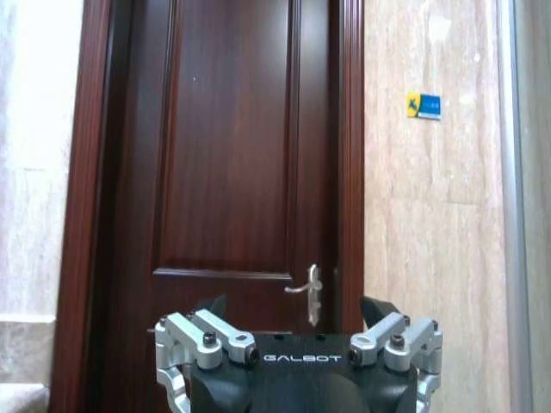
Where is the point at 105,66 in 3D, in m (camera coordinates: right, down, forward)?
(-0.487, -0.300, 0.784)

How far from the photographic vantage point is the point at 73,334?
0.714m

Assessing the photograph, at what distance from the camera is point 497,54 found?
0.986 meters

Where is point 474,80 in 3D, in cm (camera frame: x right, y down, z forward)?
(68.1, -33.4, 96.4)

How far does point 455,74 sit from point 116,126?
111.4 cm

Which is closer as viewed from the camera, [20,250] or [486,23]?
[20,250]

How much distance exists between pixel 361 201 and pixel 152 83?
0.722m

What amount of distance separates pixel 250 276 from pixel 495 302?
0.798 metres

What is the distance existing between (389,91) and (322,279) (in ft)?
1.684

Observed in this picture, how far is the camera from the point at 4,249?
729 mm

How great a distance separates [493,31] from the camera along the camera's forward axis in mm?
992

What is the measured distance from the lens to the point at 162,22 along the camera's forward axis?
0.928 m

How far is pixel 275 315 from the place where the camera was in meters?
0.900

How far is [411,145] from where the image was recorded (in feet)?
2.988

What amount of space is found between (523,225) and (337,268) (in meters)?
0.630

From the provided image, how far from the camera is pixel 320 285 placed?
0.917 m

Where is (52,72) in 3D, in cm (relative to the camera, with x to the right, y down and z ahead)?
(-63.9, -28.8, 78.7)

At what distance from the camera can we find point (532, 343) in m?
0.863

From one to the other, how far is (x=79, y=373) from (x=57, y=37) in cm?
70.2
